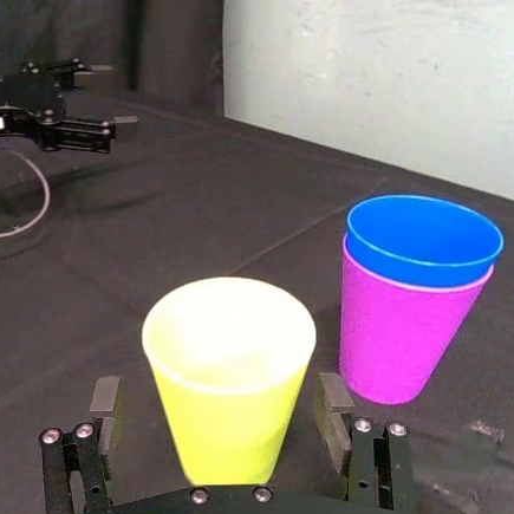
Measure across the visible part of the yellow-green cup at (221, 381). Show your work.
True size: about 5.0 cm
Endpoints: (156, 381), (301, 381)
Size in pixels = 301 - 156 = 145 px
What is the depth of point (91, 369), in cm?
27.2
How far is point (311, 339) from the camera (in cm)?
16.1
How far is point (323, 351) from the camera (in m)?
0.277
